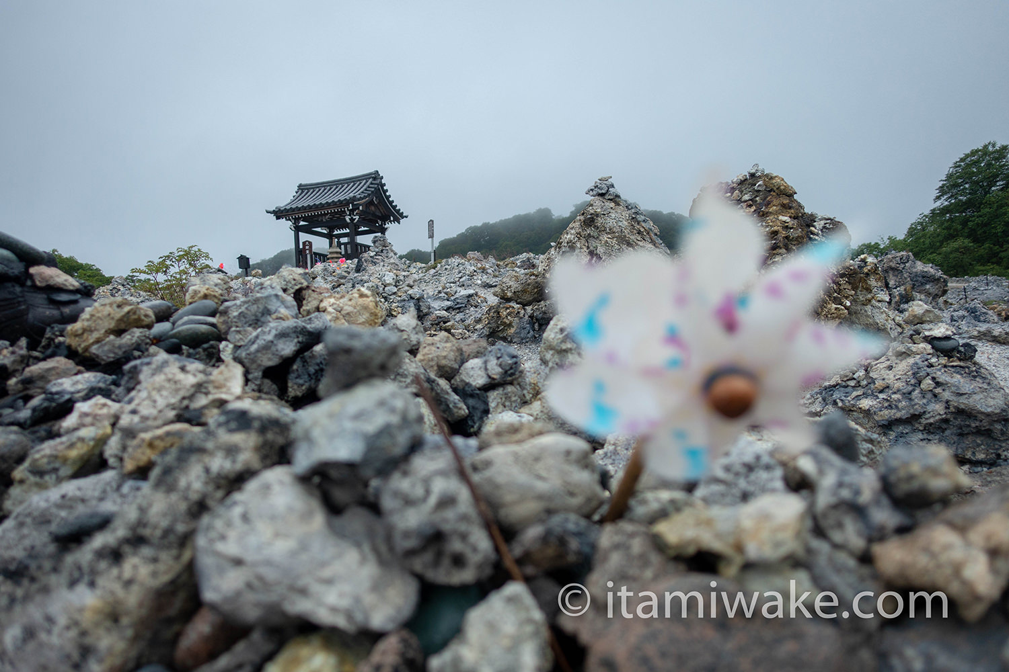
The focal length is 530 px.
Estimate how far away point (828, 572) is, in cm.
37.3
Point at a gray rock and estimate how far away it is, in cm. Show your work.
Pixel: (299, 560)
Endpoints: (198, 530), (416, 595)
Apparent size = sqrt((416 - 198)^2 + (595 - 530)^2) = 227 px
Real size: about 16.4 cm
Distance = focal length * real size / apparent size = 530 * 16.4 / 227 = 38.3 cm
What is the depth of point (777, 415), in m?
0.355
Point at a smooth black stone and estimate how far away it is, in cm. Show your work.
Pixel: (81, 526)
Endpoints: (52, 537), (114, 514)
Apparent size = sqrt((114 - 52)^2 + (537 - 514)^2) = 66 px
Real size: about 5.7 cm
Distance = focal length * real size / apparent size = 530 * 5.7 / 66 = 45.8 cm
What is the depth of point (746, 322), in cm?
33.9
